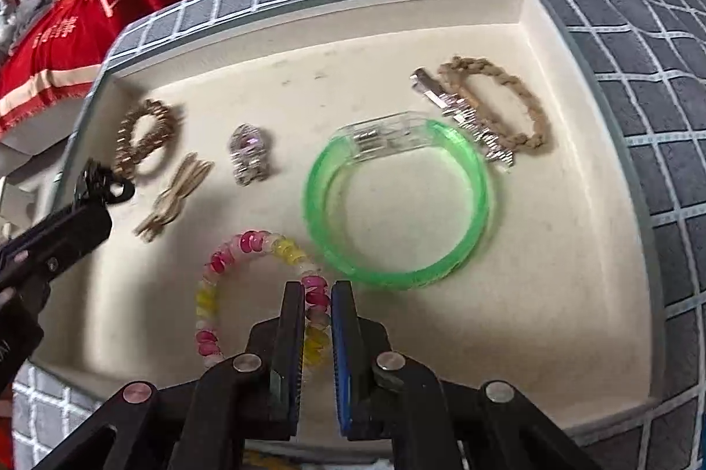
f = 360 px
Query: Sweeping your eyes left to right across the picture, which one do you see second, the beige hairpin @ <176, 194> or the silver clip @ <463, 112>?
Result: the silver clip
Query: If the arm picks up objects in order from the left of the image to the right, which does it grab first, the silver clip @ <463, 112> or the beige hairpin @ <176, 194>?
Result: the beige hairpin
